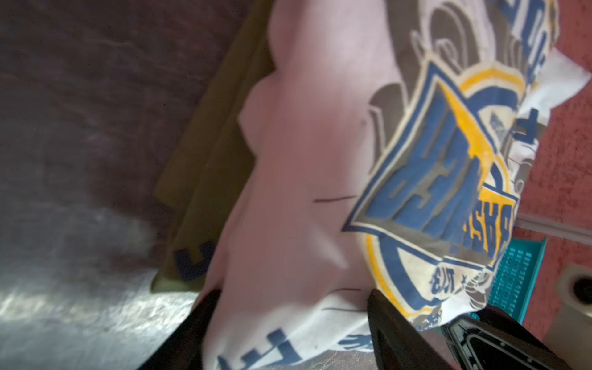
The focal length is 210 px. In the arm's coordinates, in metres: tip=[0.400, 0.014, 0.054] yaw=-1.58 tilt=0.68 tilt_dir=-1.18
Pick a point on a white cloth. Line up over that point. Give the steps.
White cloth: at (404, 236)
Spot straight below the gripper: (292, 303)
Offset right in the image ≈ 0.032 m
Offset up in the image ≈ 0.033 m
Image right, in the arm's axes = (cos(yaw), sin(yaw)) = (cos(-1.58), sin(-1.58)) = (-0.009, -1.000)
Image up, in the arm's axes = (-sin(yaw), cos(yaw)) = (1.000, -0.009)
Move = offset right × image right + offset up × image up = 0.032 × (-0.009, -1.000) + 0.033 × (1.000, -0.009) = (0.033, -0.032) m
New position = tip + move = (0.400, 0.014) + (0.033, -0.032) = (0.433, -0.018) m
Distance to move = √(0.033² + (-0.032)²) = 0.046 m
Lined up to begin with (within 0.02 m)? 0.046 ≥ 0.02, so no
